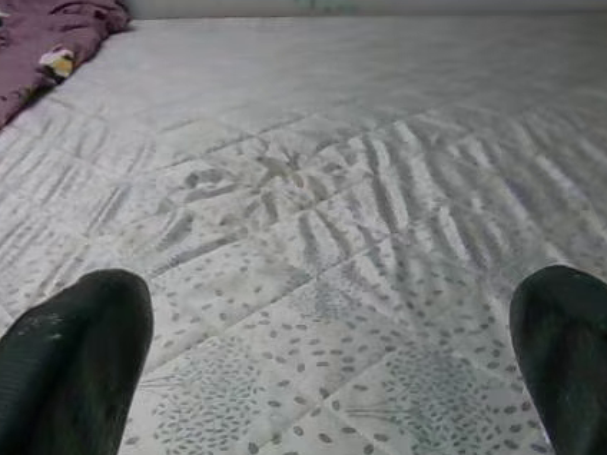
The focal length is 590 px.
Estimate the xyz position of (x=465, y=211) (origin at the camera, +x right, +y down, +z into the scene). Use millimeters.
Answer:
(155, -15, 557)

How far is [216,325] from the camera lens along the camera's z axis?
414 millimetres

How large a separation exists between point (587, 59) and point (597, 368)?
1103 millimetres

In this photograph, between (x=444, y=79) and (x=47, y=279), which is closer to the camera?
(x=47, y=279)

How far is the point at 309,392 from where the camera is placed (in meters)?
0.355

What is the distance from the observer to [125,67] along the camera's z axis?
1.013m

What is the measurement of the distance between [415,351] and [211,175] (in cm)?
33.9

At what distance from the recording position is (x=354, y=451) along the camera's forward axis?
1.039 ft

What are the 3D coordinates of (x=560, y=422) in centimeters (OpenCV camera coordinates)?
(3.9, 2.9, 8.5)

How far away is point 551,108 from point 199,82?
52.8 centimetres

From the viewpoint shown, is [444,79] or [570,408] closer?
[570,408]

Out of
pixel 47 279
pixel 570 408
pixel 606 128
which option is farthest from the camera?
pixel 606 128

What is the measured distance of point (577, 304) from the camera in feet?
0.276

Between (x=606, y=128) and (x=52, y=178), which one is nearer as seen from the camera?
(x=52, y=178)

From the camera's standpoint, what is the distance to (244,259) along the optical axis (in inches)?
19.25

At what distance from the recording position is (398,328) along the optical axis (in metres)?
0.407

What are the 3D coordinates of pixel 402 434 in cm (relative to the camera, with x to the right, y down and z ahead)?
(5.7, 12.0, 32.6)

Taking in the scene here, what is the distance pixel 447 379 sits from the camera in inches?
14.30

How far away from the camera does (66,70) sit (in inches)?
38.54

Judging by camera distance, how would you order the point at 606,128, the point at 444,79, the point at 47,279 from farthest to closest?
1. the point at 444,79
2. the point at 606,128
3. the point at 47,279

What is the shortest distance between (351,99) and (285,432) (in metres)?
0.606

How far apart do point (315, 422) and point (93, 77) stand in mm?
809

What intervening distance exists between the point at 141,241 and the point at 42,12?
86.1cm
